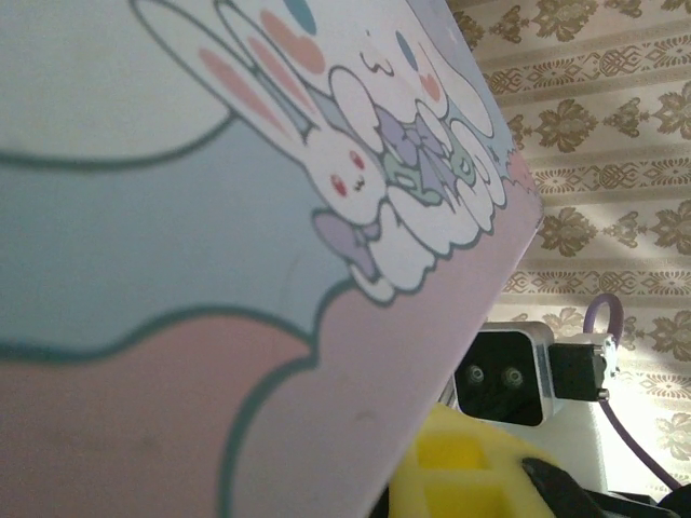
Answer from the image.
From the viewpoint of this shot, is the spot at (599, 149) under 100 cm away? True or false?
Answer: true
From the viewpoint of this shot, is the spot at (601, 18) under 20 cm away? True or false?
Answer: false
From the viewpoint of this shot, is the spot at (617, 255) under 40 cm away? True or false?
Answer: false
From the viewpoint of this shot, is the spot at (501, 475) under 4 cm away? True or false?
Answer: false
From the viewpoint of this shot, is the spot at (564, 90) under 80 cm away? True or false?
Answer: true
